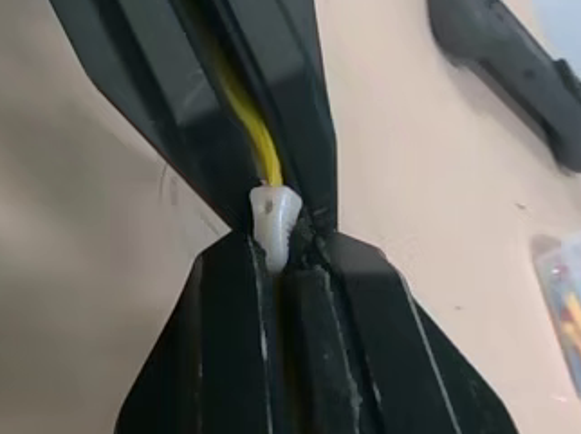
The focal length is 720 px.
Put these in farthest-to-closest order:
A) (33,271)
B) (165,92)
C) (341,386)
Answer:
(33,271)
(165,92)
(341,386)

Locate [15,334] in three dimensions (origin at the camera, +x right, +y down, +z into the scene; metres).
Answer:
(-0.063, 0.027, 0.159)

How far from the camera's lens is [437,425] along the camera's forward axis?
0.064m

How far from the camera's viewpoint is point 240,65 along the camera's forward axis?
0.335 feet

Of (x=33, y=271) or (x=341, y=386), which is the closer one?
(x=341, y=386)

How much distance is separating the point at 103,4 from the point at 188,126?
0.022 metres

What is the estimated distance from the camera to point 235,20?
10.1 cm

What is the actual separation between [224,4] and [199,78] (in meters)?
0.011

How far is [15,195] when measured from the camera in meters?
0.172

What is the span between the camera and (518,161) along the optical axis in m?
0.502

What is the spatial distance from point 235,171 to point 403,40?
343 mm

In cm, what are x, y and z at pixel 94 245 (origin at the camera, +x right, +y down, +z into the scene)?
(-5.2, 0.8, 18.6)

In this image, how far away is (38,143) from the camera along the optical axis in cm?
18.2

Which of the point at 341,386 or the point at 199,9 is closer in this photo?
the point at 341,386

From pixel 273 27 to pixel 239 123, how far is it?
0.048 ft

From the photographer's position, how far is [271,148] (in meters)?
0.104

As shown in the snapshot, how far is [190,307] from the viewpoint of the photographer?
7.4 cm

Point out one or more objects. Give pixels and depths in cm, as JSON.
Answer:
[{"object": "small white zip slider", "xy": [273, 215], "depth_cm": 9.9}]
